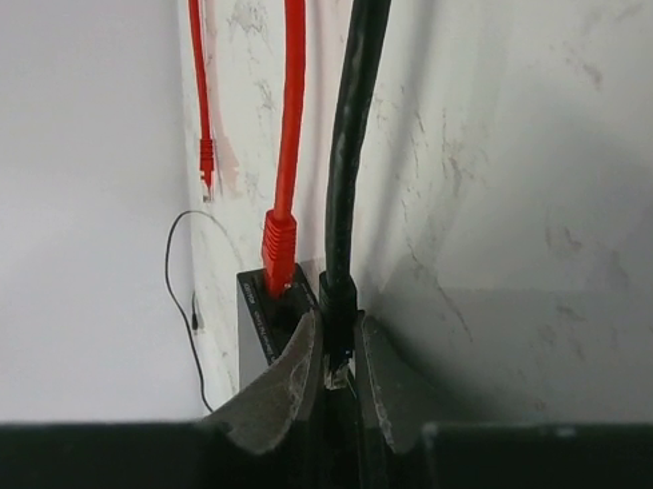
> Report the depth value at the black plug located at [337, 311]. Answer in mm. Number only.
138
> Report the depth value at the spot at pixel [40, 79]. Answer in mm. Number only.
435
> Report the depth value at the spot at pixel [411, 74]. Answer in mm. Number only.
109
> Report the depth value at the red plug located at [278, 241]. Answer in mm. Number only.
178
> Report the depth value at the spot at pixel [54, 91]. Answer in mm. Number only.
446
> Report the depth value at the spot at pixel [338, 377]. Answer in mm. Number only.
147
